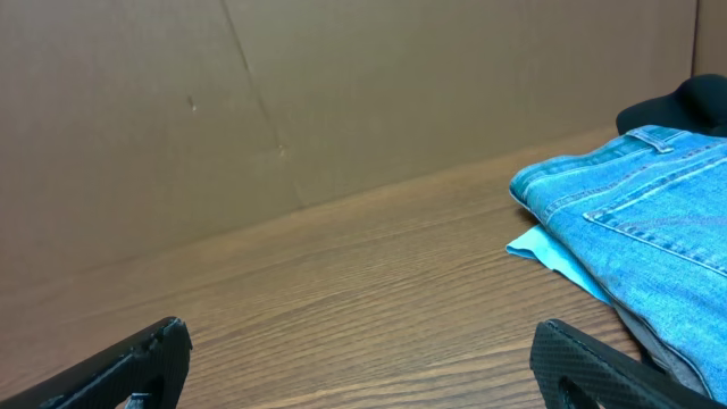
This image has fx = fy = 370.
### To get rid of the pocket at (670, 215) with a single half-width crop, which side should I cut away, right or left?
Right

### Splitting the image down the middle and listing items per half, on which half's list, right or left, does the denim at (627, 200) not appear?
Left

